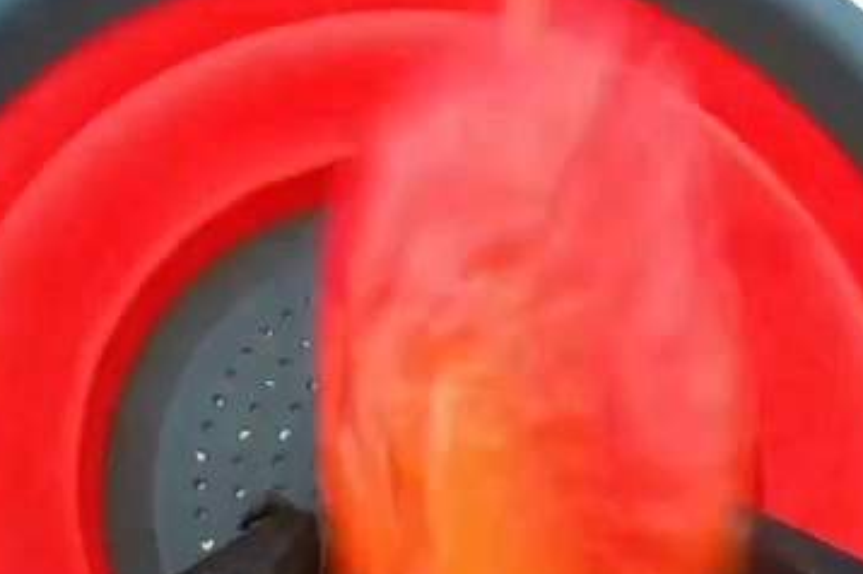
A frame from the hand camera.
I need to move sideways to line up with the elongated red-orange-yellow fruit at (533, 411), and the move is 0.002 m right.
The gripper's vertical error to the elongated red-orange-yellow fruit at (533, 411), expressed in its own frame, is 0.020 m up.
